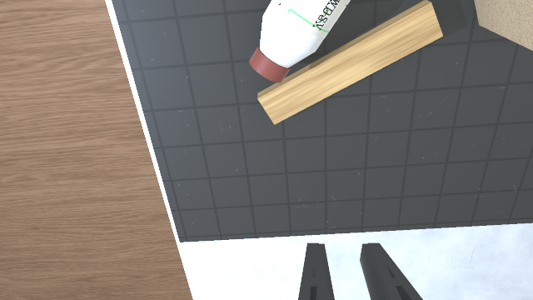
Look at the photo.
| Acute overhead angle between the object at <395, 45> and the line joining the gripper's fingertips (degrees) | 31 |
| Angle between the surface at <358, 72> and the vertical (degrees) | 90 |
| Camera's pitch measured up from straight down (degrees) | 31 |
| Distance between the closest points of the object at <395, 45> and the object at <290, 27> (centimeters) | 1.0 |
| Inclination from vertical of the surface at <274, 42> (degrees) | 54 |
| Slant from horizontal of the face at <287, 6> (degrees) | 37 |
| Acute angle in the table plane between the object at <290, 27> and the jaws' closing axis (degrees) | 59 |
